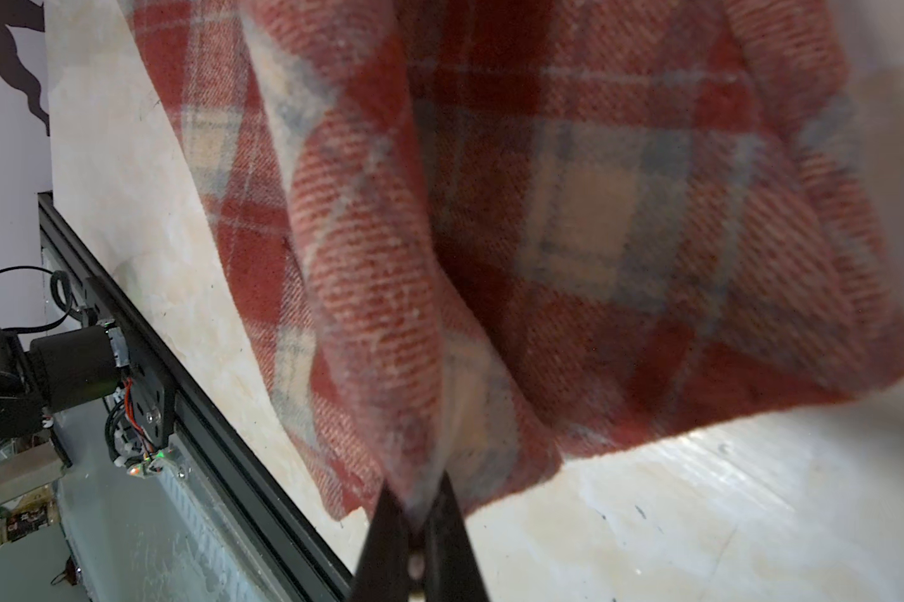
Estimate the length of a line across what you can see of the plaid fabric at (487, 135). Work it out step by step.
True size ≈ 22.8 cm
Edges: (208, 218), (833, 34)
Apparent size = √((833 − 208)² + (218 − 34)²) = 652 px
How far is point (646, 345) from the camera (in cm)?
11.3
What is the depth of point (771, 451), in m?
0.114
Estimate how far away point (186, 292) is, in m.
0.332
